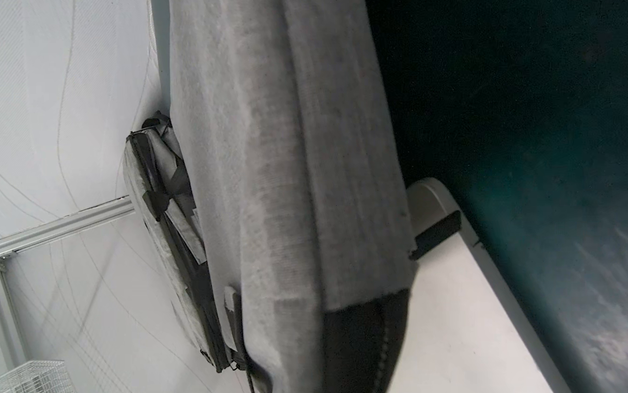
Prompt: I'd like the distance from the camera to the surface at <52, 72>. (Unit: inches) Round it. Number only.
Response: 18

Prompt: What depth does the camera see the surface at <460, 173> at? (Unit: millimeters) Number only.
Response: 130

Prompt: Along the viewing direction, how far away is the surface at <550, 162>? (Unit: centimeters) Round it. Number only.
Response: 10

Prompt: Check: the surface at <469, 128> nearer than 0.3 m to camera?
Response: Yes

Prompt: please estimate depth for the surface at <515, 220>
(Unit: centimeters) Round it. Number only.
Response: 12

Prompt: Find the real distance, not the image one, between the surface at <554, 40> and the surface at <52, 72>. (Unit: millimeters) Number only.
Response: 578

